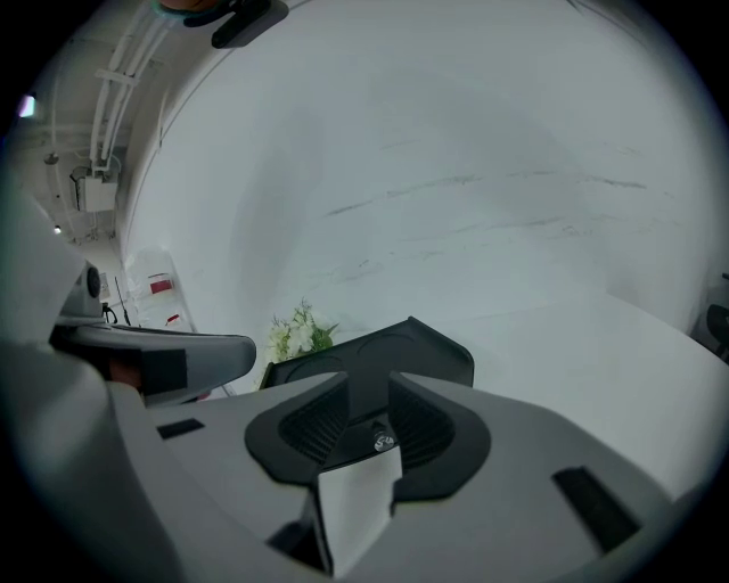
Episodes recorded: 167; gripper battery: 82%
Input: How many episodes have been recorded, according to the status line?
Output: 167 episodes.
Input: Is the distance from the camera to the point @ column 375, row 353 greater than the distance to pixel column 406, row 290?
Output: No
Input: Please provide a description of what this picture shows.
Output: A fisheye view shows a grey and black gripper in front of a white surface with faint grey streaks, with white flowers nearby and pipes along the ceiling at the left.
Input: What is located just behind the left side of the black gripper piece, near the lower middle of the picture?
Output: It is a bunch of white flowers with green leaves.
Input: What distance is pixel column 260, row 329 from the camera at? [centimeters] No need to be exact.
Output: 56
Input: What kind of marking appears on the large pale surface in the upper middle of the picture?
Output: Faint grey, marble-like streaks.
